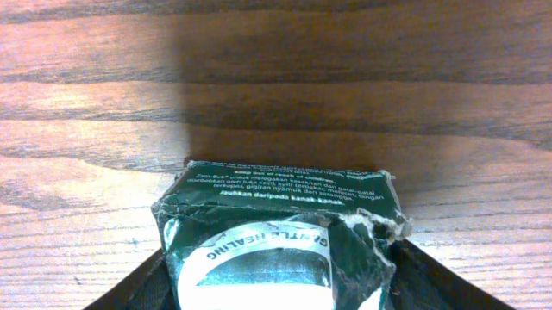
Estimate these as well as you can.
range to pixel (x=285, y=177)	3.1 inches.
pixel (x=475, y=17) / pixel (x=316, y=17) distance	1.5 inches.
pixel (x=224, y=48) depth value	3.0 inches.
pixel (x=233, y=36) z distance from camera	2.9 inches.
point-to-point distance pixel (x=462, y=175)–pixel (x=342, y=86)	1.8 inches.
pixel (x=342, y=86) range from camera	3.1 inches.
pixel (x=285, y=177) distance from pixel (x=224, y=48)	1.5 inches.
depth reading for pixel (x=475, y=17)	2.7 inches.
